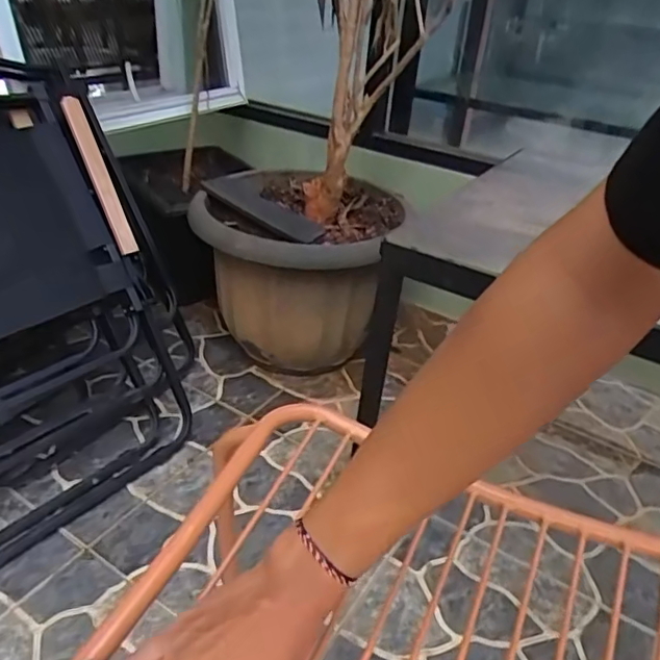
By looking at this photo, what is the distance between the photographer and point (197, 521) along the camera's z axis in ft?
1.567

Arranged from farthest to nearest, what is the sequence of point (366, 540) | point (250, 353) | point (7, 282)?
point (250, 353) > point (7, 282) > point (366, 540)

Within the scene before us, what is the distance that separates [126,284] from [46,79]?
0.408m

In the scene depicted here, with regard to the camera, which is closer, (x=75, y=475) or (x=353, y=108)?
(x=75, y=475)

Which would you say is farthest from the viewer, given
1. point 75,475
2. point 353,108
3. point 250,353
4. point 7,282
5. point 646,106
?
point 646,106

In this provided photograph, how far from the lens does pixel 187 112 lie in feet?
5.184

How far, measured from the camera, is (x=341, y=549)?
357 millimetres

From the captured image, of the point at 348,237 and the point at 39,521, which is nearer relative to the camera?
the point at 39,521

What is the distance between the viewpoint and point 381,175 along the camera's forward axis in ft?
5.036

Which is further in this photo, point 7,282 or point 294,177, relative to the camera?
point 294,177

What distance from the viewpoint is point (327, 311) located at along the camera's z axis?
1255 mm

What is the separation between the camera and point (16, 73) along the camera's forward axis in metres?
1.086

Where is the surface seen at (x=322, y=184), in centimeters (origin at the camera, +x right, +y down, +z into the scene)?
(-1.7, -31.8, 129.5)

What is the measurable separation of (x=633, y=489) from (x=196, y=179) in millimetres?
1313

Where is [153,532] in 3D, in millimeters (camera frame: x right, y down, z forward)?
(-292, 335, 980)

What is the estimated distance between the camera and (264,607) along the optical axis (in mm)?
358

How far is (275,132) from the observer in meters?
1.866

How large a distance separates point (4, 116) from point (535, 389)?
3.361ft

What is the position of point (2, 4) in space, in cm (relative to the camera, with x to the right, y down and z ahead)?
(-64.5, -64.1, 116.6)

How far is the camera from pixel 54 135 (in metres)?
1.028

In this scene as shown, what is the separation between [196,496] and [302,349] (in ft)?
1.387

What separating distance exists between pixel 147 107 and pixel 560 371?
139.8cm

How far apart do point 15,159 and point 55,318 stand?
27.5 cm
